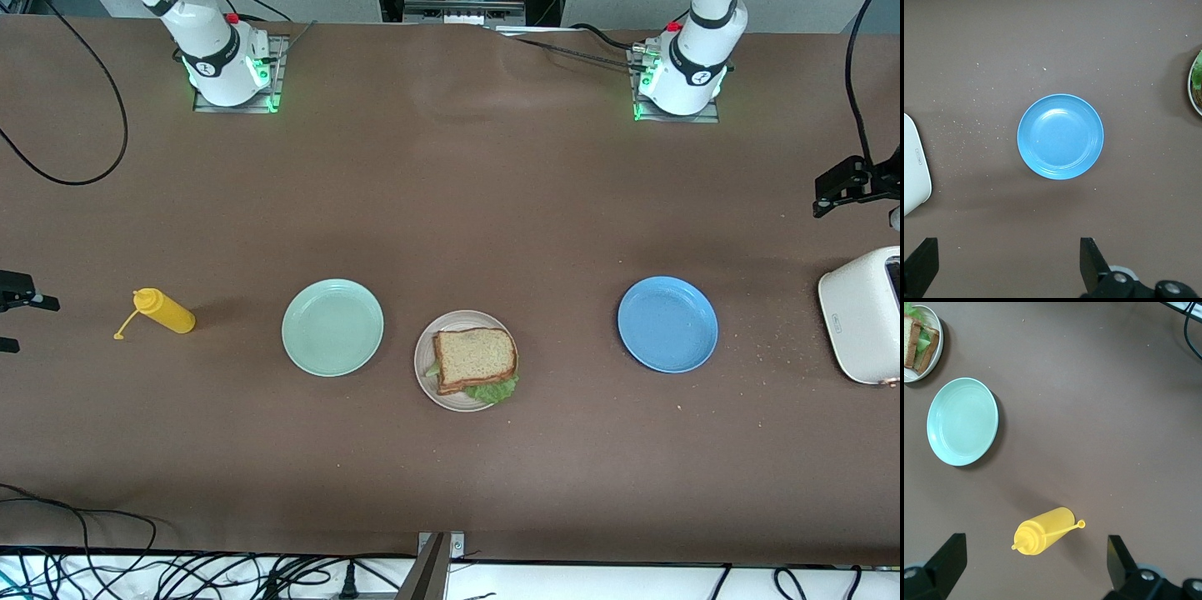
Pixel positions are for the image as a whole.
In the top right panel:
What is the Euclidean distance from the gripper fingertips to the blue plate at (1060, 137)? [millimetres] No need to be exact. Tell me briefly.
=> Close to 424 mm.
